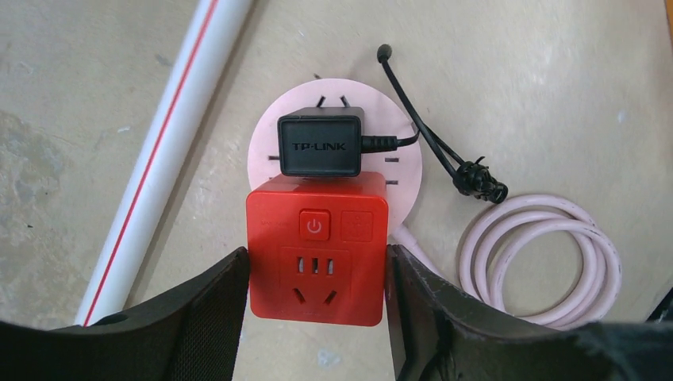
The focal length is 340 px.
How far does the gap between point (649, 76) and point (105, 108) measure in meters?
0.35

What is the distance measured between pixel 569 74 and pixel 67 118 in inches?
12.86

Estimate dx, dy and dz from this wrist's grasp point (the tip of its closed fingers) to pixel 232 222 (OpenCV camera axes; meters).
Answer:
(-0.068, -0.004, 0.087)

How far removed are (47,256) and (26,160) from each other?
70 mm

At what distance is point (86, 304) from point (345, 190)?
0.20 meters

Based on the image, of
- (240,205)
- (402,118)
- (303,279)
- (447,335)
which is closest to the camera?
(447,335)

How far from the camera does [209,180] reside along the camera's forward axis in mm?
231

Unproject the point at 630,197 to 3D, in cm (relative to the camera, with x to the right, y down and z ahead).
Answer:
(18.8, 0.3, 22.0)

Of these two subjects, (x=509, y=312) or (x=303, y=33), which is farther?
(x=509, y=312)

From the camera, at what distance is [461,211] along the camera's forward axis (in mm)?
227

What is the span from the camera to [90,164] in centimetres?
23.3

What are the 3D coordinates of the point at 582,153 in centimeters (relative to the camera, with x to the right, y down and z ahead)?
(15.4, -2.5, 21.6)

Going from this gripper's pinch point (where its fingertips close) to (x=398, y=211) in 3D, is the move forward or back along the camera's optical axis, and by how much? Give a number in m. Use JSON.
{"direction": "forward", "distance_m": 0.068}

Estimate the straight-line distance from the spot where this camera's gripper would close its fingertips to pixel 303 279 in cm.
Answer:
1.6

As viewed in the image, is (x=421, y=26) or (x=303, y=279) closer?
(x=303, y=279)

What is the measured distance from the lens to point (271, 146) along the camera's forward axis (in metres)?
0.21

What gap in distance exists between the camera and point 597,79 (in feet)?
0.68

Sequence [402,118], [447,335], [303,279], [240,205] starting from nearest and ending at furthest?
[447,335] < [303,279] < [402,118] < [240,205]

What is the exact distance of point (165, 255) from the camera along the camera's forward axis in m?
0.24

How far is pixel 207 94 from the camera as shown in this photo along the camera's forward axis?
20.5 cm

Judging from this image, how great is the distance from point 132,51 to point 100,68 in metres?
0.03

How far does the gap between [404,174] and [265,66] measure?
111mm

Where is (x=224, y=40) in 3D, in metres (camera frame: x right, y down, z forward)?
(-0.068, -0.089, 0.196)

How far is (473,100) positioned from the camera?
0.21 meters

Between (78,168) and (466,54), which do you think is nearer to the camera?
(466,54)

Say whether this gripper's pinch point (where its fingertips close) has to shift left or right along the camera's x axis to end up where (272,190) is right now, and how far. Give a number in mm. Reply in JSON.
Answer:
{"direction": "left", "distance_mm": 20}

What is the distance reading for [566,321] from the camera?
0.23m
